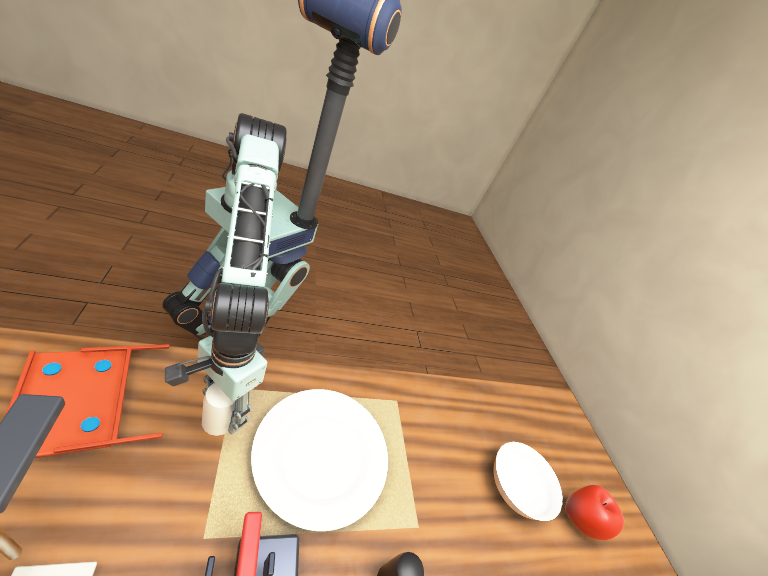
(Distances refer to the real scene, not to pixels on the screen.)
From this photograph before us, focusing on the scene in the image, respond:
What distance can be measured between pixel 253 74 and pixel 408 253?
197.4 cm

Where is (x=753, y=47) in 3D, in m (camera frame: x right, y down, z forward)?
(1.945, -1.266, 1.867)

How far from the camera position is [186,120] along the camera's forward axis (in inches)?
123.10

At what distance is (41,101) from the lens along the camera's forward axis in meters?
2.774

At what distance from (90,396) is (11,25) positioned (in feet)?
11.555

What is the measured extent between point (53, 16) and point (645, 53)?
420.5cm

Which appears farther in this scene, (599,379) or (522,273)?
(522,273)

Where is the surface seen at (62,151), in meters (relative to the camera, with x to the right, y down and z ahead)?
(-2.205, -0.936, 2.434)

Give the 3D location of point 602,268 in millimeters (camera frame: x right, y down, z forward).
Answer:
(1518, -135, 2465)

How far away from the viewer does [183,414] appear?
74.4cm

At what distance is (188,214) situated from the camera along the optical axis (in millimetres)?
2426

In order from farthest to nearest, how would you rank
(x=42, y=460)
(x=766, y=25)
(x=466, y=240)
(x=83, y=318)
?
(x=466, y=240) → (x=766, y=25) → (x=83, y=318) → (x=42, y=460)

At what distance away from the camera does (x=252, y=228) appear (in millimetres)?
532

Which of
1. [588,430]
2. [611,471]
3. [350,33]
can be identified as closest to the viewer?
[350,33]

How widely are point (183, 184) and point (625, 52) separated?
3.406 meters

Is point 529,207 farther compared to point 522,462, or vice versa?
point 529,207

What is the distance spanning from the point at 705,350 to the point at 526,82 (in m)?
2.669

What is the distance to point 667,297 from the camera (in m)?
2.042

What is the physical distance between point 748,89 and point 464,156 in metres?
2.145

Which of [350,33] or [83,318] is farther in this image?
[83,318]

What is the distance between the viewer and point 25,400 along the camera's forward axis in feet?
1.445

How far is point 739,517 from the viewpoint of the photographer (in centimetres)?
160.0

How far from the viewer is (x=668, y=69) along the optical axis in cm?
227.6
